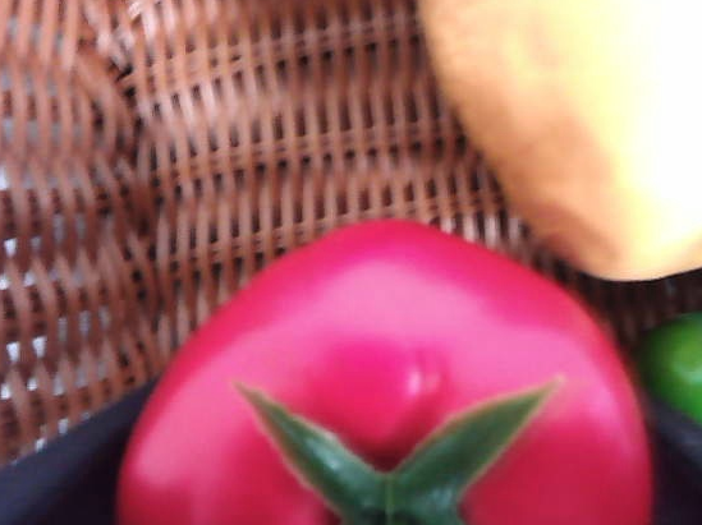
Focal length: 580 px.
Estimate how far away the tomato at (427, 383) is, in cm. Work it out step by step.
Real size ~ 6.5 cm
Endpoints: (160, 383), (629, 383)
Size in pixels = 629 - 160 = 469 px
Depth = focal length * real size / size in pixels = 580 * 6.5 / 469 = 8.0 cm
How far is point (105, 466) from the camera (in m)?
0.089
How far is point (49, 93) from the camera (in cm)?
12.6
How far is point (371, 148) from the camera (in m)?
0.142
